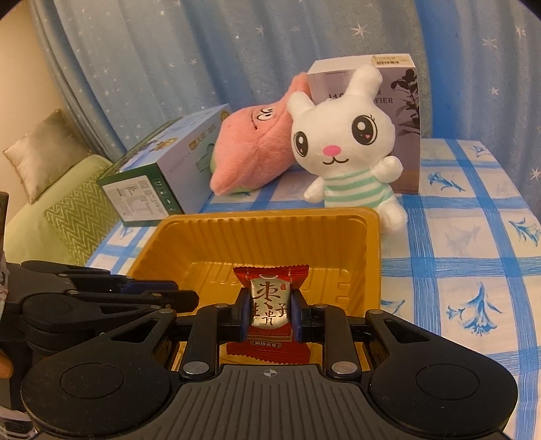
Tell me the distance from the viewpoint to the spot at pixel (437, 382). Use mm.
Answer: 44 mm.
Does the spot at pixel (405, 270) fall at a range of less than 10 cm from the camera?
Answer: No.
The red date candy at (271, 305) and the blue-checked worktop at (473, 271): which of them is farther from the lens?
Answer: The blue-checked worktop.
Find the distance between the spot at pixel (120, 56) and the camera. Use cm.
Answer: 65.8 cm.
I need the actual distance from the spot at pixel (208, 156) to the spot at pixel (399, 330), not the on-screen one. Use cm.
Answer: 44.7 cm.
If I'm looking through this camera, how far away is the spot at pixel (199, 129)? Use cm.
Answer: 42.8 cm.
